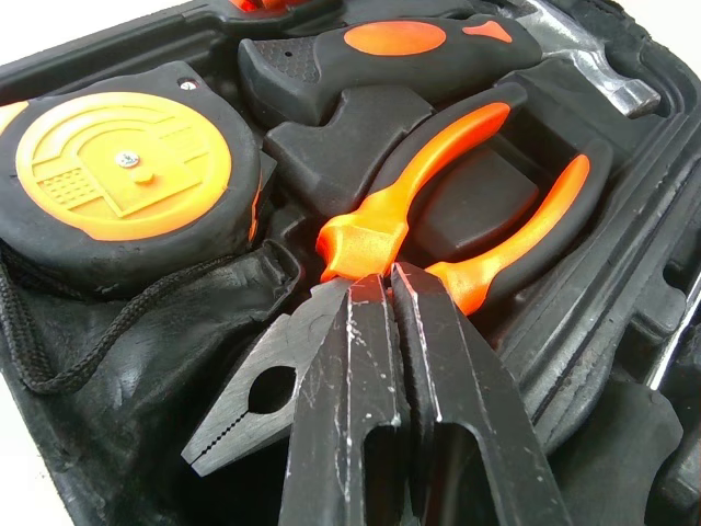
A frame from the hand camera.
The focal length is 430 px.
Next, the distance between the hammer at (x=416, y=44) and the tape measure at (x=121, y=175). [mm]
106 millimetres.

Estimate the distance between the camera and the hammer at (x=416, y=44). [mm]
149 millimetres.

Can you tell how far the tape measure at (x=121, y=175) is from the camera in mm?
99 millimetres.

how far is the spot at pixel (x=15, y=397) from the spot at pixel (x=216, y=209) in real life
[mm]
52 millimetres.

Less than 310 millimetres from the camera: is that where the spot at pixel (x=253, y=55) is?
Yes.

